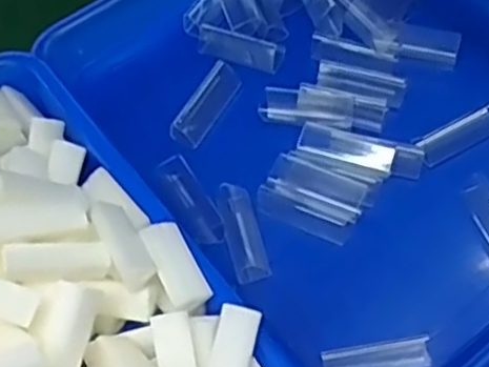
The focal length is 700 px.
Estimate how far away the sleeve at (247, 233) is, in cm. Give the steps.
Endpoints: (226, 183), (255, 281)
Real span ≈ 5.7 cm
Span in pixels = sqrt((255 - 226)^2 + (281 - 183)^2) = 102 px
Depth = focal length * real span / span in pixels = 700 * 5.7 / 102 = 39.1 cm
